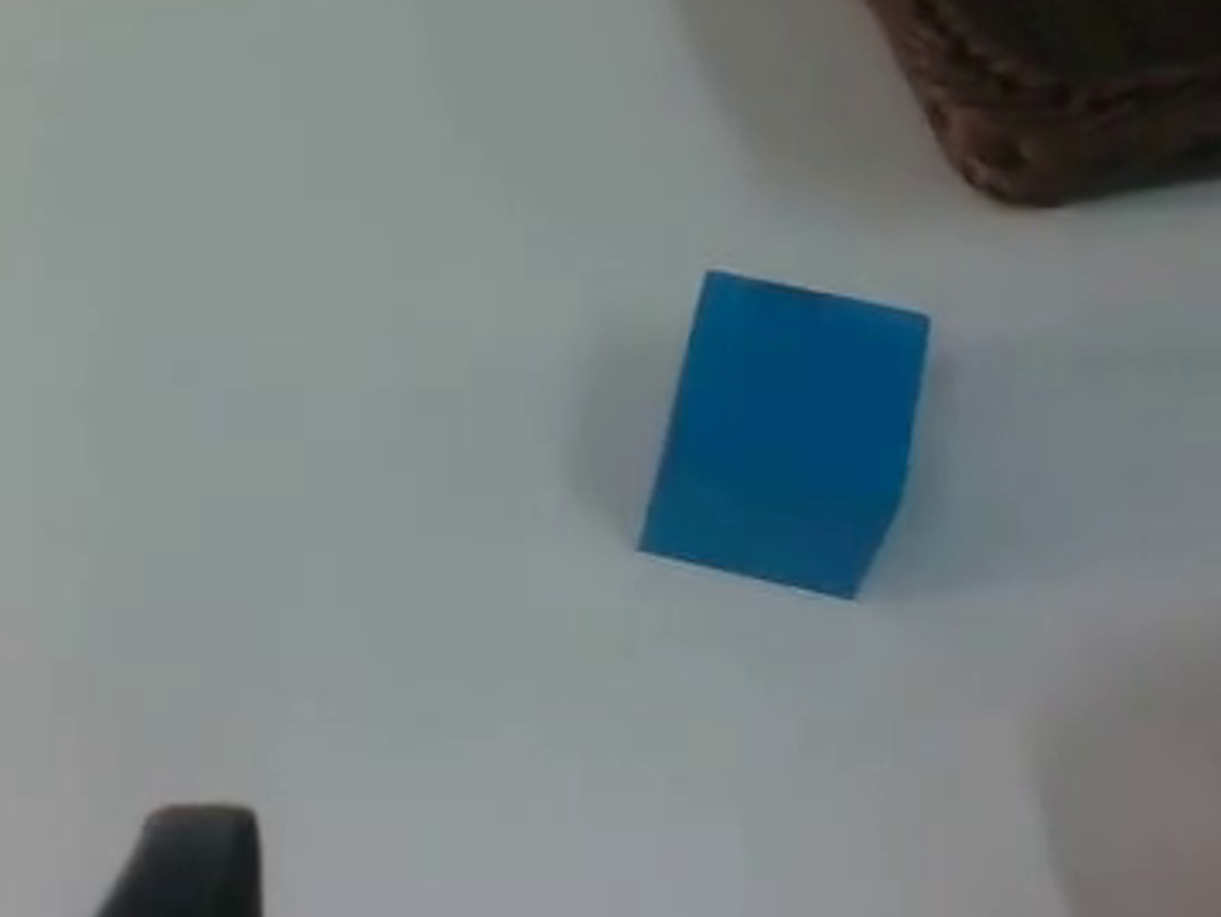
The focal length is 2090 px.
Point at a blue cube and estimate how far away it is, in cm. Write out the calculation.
Location: (786, 431)
Opposite edges: (755, 579), (824, 294)
Apparent size = sqrt((824 - 755)^2 + (579 - 294)^2) = 293 px
Physical size: about 6.6 cm
Distance from the camera = focal length * physical size / apparent size = 2090 * 6.6 / 293 = 47.1 cm
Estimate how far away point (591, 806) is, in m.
0.449
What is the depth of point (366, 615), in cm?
47.4
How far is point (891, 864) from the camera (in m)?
0.442
